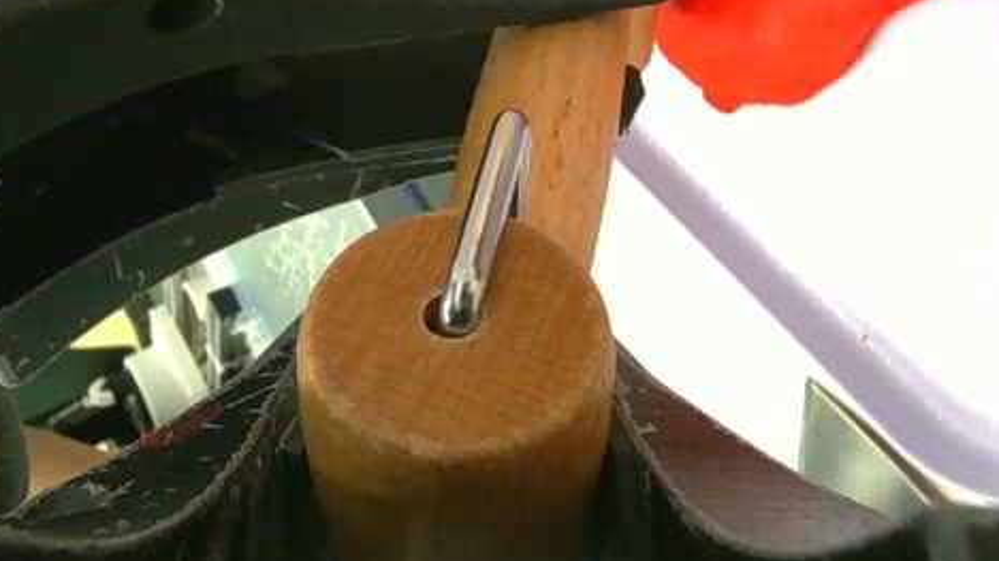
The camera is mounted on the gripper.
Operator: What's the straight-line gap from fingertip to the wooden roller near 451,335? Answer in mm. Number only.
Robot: 58
